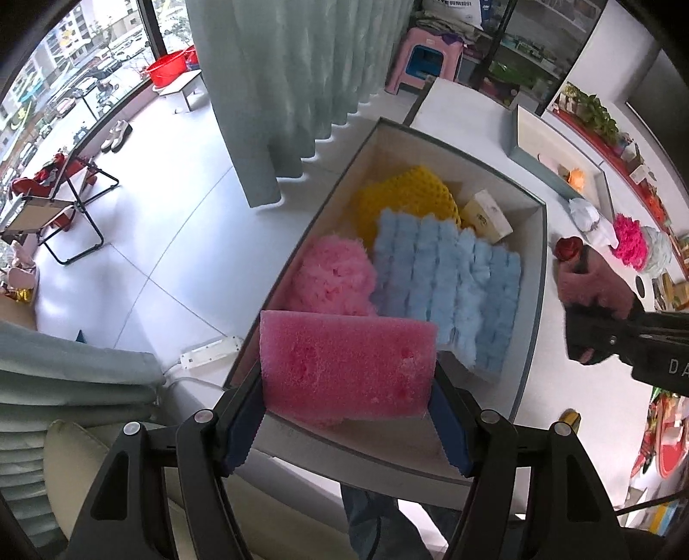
Work out how far point [352, 500] is from the open box seen at [527, 301]. I need it in inches.
=> about 21.8 inches
From the viewpoint of this shot, is point [426, 204] under 6.1 inches away? Reply YES or NO.
=> NO
Please estimate how far point [350, 169] lies from point [536, 387]. I need it in inches.
=> about 12.9 inches
Let me check the distance from point [128, 211] to point [426, 204]. I need it in inches.
=> about 52.4 inches
What's the camera's distance to point [371, 185] in inches?
=> about 10.5 inches
